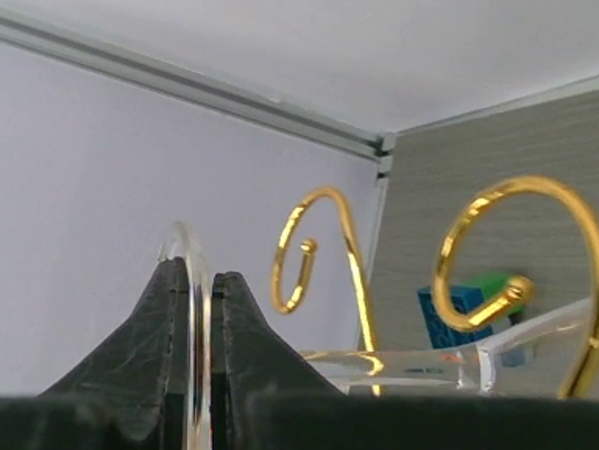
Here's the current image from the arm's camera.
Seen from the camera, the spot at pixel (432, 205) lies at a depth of seventy-five centimetres.
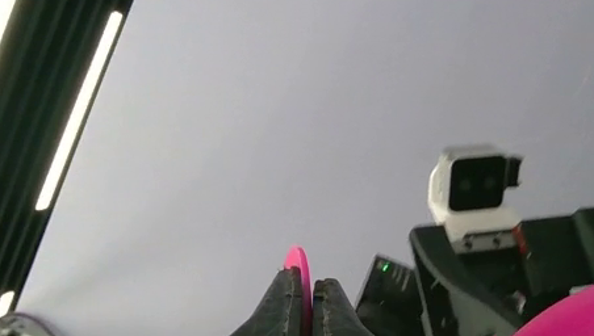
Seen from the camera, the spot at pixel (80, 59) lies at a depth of two hundred eighty centimetres.
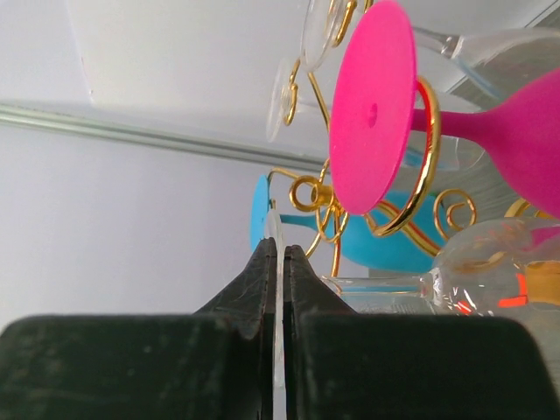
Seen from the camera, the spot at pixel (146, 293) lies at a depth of seventy-five centimetres.
